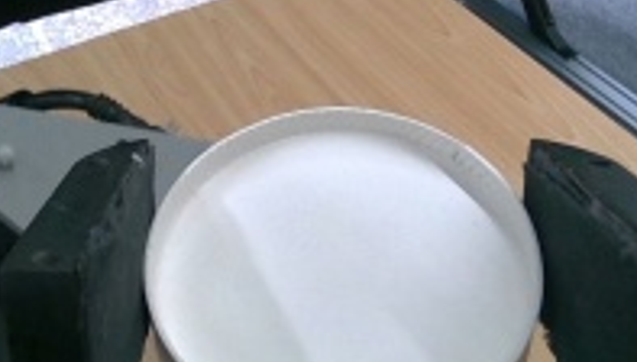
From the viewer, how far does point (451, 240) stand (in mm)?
89

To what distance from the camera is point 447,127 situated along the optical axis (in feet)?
1.726

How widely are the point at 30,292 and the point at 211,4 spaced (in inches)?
23.25

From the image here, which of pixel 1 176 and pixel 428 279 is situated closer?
pixel 428 279

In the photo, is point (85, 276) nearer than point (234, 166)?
Yes

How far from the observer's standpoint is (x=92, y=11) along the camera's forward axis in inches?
59.38

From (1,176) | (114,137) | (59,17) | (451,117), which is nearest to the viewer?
(1,176)

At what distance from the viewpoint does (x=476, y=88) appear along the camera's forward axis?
1.832 feet

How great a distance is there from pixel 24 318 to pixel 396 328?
0.130 ft

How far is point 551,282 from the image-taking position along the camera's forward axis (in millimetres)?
93

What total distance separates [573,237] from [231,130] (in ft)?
1.459

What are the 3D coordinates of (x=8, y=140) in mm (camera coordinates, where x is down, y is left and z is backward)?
(-11, 83, -182)

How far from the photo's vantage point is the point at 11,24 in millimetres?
1346

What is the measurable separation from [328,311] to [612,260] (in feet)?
0.104

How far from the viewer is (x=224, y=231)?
9.0cm

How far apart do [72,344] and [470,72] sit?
1.749 ft

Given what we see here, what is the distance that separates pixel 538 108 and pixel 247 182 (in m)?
0.485

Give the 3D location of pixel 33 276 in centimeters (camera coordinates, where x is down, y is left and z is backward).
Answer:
(0.9, 2.7, -6.6)

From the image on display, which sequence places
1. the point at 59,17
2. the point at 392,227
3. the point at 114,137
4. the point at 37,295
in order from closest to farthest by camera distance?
the point at 37,295
the point at 392,227
the point at 114,137
the point at 59,17

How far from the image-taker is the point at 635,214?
0.079m

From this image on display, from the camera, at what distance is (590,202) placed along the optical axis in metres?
0.084

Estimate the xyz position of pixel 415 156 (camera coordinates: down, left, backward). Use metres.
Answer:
(-0.003, -0.013, -0.098)

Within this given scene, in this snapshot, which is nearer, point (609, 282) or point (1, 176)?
point (609, 282)
